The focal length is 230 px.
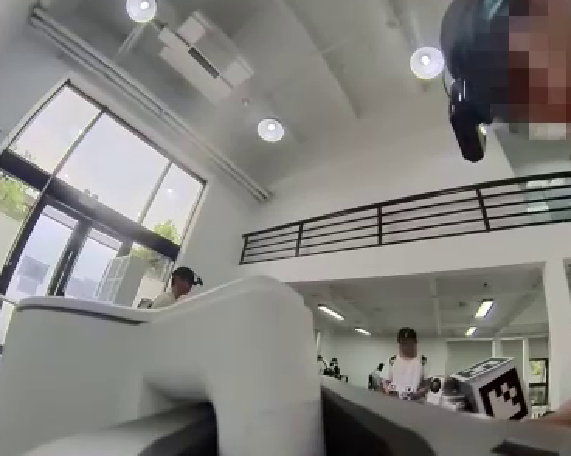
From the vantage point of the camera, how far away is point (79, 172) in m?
2.697

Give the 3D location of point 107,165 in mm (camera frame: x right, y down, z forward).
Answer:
(-2716, -1081, 3079)

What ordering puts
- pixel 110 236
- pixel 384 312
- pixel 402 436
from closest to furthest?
pixel 402 436, pixel 110 236, pixel 384 312

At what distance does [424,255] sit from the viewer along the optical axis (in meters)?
2.740

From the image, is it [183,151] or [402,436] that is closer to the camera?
[402,436]

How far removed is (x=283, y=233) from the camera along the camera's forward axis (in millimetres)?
4336

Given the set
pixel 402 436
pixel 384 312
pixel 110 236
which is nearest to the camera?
pixel 402 436

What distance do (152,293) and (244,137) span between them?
136.49 inches

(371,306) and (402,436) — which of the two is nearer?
(402,436)

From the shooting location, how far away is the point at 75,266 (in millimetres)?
2485

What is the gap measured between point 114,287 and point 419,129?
17.229ft

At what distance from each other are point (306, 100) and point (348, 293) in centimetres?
350.6

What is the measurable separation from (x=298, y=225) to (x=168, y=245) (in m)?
2.317

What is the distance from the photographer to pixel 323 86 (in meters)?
3.840

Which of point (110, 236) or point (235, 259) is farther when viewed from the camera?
point (235, 259)

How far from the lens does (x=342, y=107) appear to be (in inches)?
163.60

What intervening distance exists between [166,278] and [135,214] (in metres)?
1.182

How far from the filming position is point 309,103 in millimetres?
4123

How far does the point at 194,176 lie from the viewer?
439.3 cm

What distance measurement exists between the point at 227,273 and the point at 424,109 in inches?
188.41

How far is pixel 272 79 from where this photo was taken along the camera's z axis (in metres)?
3.790

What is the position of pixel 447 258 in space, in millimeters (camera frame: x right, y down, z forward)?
(1981, 307, 2558)

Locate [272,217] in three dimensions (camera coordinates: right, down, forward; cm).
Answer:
(-25.9, -20.7, 468.4)
